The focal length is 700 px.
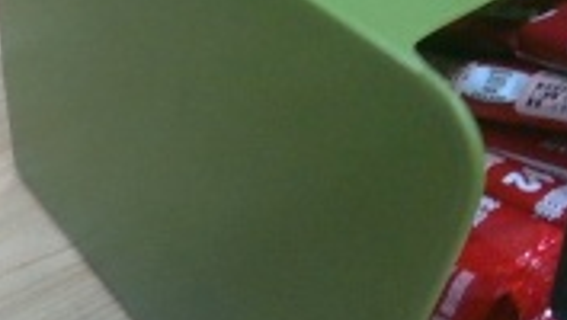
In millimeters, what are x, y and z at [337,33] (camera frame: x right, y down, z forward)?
(7, -17, 94)

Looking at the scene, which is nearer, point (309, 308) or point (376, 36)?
point (376, 36)

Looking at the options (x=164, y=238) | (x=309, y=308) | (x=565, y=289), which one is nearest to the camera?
(x=565, y=289)

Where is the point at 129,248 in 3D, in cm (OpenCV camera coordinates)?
(-4.0, 2.3, 17.7)

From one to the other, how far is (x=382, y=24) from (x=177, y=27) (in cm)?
4.1

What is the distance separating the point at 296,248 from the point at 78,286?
4.11 inches

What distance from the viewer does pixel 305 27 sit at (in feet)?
0.322

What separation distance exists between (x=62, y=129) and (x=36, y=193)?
0.048 meters

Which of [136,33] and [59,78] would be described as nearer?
[136,33]

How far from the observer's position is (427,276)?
100 millimetres

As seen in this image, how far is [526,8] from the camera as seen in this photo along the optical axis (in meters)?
0.175

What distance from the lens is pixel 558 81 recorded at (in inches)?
6.49

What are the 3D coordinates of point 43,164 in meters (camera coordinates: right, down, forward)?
(-0.072, 0.001, 0.200)

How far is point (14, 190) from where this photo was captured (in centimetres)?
22.1

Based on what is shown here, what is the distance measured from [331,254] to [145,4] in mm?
55

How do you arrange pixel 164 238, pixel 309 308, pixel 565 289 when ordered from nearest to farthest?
pixel 565 289, pixel 309 308, pixel 164 238

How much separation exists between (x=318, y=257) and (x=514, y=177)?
0.058 metres

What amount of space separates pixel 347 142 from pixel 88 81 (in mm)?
78

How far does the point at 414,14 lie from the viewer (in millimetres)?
97

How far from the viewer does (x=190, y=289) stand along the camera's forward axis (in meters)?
0.159

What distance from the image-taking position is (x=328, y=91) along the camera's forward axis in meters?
0.100

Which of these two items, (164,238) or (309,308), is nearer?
(309,308)

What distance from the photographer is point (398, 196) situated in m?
0.098
